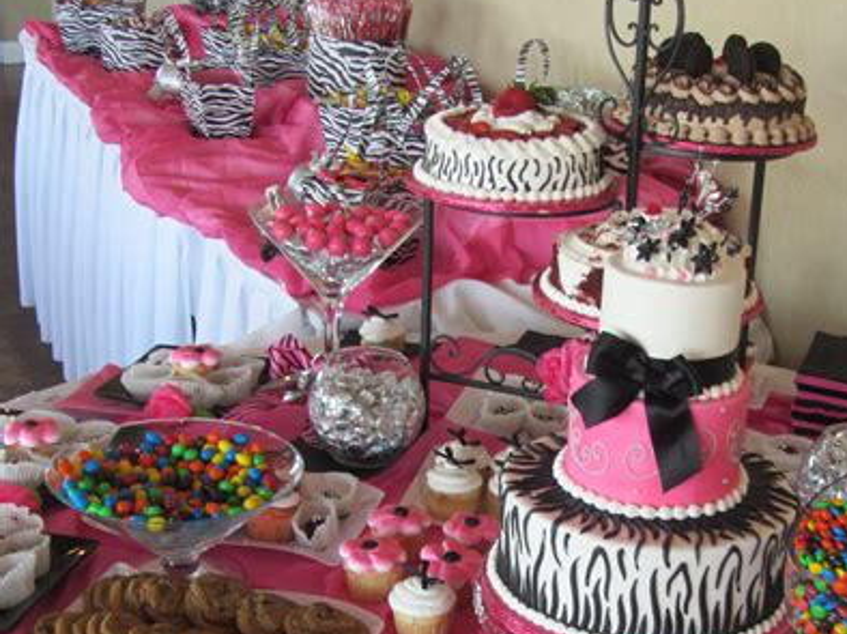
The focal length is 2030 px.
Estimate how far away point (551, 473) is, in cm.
187.8
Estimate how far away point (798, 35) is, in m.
2.91
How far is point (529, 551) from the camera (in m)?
1.82
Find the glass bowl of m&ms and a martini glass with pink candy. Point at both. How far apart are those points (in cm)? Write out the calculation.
Glass bowl of m&ms: at (177, 482), depth: about 206.9 cm
Martini glass with pink candy: at (334, 246), depth: about 239.3 cm
Offset in the image plane: about 30.8 cm
Depth offset = 239.3 - 206.9 = 32.4 cm
Distance = sqrt(offset in the image plane^2 + depth offset^2) = sqrt(30.8^2 + 32.4^2) = 44.7 cm
